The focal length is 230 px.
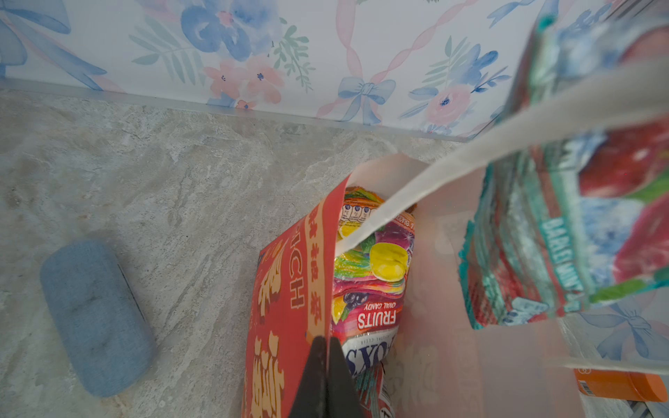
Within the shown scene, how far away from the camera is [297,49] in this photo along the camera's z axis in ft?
1.41

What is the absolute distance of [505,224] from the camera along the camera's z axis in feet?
0.26

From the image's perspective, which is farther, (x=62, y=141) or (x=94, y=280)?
(x=62, y=141)

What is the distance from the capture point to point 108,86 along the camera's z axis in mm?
399

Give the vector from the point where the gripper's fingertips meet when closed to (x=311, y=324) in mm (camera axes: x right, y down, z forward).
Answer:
(-7, -6, 8)

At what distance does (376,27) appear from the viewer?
0.43m

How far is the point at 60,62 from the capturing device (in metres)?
0.35

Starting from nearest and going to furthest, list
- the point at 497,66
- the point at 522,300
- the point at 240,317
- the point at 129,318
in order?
1. the point at 522,300
2. the point at 129,318
3. the point at 240,317
4. the point at 497,66

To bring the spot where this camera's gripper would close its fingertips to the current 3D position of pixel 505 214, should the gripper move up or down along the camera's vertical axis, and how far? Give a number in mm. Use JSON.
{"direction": "up", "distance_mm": 51}

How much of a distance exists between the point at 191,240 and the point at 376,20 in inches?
18.49

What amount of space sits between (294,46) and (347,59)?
110 millimetres

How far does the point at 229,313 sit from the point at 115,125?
1.082 feet

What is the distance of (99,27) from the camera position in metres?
0.33

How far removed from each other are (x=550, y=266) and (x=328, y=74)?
50.5 centimetres

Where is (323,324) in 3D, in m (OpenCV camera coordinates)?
(-0.002, 0.041, 0.092)

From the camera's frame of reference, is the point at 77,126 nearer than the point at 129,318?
No

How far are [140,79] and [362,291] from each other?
1.630 feet

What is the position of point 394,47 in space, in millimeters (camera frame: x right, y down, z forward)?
(133, -318, 474)

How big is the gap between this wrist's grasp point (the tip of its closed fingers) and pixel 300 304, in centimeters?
2.9

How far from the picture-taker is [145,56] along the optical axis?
0.38 metres

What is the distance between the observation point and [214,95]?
1.505 feet

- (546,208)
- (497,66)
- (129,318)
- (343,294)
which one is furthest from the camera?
(497,66)

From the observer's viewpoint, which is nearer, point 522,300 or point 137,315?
point 522,300

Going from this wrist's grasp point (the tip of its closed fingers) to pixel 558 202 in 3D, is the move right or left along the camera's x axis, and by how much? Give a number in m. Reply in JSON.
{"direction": "right", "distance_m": 0.067}

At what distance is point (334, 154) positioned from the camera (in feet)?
1.69

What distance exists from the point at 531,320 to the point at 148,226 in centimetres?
40.4

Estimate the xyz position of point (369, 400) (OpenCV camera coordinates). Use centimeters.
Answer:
(3.0, 12.8, 17.2)
